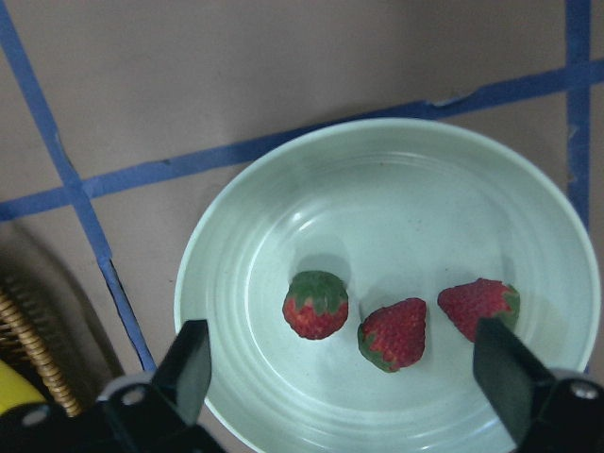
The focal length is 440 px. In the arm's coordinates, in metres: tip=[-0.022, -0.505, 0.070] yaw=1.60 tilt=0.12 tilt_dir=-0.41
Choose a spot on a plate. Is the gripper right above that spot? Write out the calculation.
Plate: pixel (411, 208)
Where the gripper would land: (341, 266)
Error right in the picture ≈ 0.032 m
Error up in the picture ≈ 0.030 m
Picture right, in the arm's axes = (cos(yaw), sin(yaw)) = (cos(1.60), sin(1.60)) = (-0.029, 1.000)
Picture up, in the arm's axes = (-sin(yaw), cos(yaw)) = (-1.000, -0.029)
Move = error right × picture right + error up × picture up = 0.032 × (-0.029, 1.000) + 0.030 × (-1.000, -0.029) = (-0.031, 0.031) m
Goal = tip + move = (-0.022, -0.505) + (-0.031, 0.031) = (-0.053, -0.474) m
Length of the move = √((-0.031)² + 0.031²) = 0.044 m
Lined up (within 0.02 m)? 0.044 ≥ 0.02, so no
